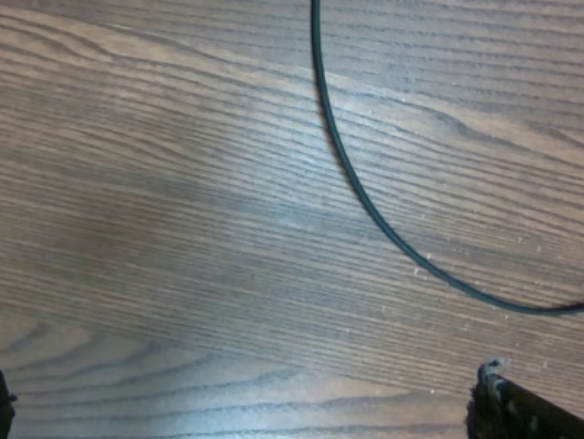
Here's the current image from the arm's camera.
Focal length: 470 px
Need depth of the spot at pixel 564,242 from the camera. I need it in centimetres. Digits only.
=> 28.8
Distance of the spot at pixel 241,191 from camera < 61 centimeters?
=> Yes.
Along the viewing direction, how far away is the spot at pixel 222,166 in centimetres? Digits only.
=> 25.5
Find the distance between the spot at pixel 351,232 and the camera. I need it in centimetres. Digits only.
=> 26.9
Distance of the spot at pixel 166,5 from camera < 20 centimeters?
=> No.
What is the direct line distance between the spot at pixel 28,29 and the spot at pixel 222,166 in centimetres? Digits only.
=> 12.3
